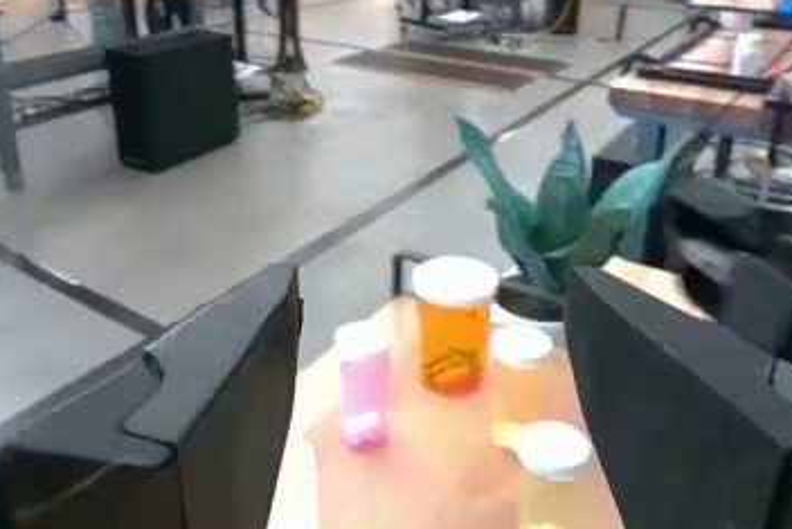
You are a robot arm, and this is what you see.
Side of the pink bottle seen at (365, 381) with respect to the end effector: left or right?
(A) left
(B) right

A

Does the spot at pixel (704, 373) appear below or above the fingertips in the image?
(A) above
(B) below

B

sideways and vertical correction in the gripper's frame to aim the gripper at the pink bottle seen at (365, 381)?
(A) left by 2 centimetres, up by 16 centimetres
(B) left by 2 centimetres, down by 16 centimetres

B

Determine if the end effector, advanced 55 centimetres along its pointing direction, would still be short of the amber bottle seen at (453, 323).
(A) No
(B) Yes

A

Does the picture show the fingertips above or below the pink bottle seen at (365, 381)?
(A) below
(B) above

B

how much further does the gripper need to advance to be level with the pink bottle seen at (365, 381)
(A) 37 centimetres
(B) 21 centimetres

B

